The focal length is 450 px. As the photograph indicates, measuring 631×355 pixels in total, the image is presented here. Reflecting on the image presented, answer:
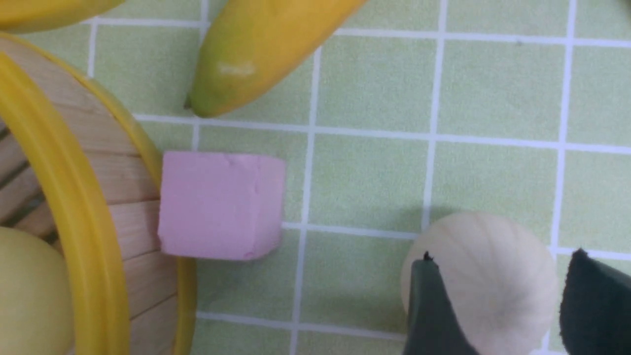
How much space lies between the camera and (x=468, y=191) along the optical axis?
16.6 cm

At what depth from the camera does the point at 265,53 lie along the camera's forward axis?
0.15m

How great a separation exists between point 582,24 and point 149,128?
0.17 m

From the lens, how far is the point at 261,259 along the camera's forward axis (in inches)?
7.09

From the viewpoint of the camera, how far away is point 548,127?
6.33 inches

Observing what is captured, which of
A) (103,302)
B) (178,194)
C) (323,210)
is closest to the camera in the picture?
(103,302)

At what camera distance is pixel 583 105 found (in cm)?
15.9

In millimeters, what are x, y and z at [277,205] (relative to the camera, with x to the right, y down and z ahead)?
(-18, 8, 170)

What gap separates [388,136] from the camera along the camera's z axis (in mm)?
172

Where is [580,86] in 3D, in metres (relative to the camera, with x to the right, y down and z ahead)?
(0.090, -0.035, 0.159)

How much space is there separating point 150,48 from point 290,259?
10.4cm

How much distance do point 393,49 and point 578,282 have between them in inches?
4.07

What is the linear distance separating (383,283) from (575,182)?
3.08 inches

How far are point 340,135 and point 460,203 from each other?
0.172 feet

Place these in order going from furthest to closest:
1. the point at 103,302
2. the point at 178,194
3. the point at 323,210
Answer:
the point at 323,210
the point at 178,194
the point at 103,302

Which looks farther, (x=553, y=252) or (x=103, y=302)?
(x=553, y=252)

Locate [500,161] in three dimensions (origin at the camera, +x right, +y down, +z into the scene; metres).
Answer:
(0.064, -0.009, 0.164)

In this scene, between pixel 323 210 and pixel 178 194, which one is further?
pixel 323 210

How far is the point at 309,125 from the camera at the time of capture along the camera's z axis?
0.581 ft

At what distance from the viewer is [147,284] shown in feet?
0.49

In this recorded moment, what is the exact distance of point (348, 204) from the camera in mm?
174

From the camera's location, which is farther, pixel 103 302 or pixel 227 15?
pixel 227 15

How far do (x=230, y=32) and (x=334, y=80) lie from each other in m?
0.04
